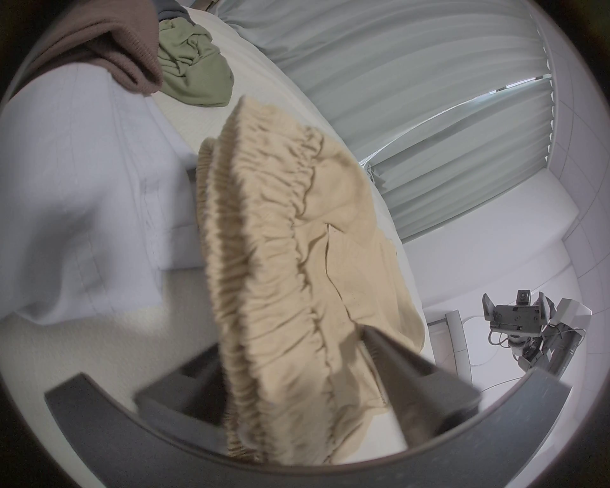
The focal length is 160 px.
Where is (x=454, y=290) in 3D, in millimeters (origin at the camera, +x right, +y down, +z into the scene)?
(1920, 587, 1616)

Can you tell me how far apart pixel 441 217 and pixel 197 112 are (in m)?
2.291

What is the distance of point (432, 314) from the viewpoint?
176.1cm

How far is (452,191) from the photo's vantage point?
4.243 ft

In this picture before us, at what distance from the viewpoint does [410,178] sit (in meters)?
1.255

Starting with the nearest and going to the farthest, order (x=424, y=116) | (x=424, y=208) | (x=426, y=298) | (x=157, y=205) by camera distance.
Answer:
(x=157, y=205), (x=424, y=116), (x=424, y=208), (x=426, y=298)

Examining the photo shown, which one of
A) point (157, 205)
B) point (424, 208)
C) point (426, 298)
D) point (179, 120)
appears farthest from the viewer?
point (426, 298)

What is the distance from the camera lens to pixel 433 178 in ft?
4.020

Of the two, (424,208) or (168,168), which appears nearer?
(168,168)

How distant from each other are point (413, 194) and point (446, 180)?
370mm

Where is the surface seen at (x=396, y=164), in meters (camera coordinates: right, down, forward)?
(0.749, -0.652, 1.159)

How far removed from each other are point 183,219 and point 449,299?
260.3 cm

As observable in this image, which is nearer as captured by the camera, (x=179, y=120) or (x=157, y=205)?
(x=157, y=205)

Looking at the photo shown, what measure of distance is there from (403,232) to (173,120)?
2.185 metres

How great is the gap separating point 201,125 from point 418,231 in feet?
7.553

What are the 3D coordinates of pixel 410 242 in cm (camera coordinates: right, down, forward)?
(139.8, -3.0, 195.4)

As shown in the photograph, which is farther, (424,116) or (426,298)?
(426,298)

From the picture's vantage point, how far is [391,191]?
1.434 m

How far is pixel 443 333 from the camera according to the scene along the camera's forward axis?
5.395 ft

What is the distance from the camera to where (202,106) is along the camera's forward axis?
0.098 metres

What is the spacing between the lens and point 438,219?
162.0 centimetres

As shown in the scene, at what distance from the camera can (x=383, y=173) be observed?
123.8cm

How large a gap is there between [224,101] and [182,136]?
7.5cm
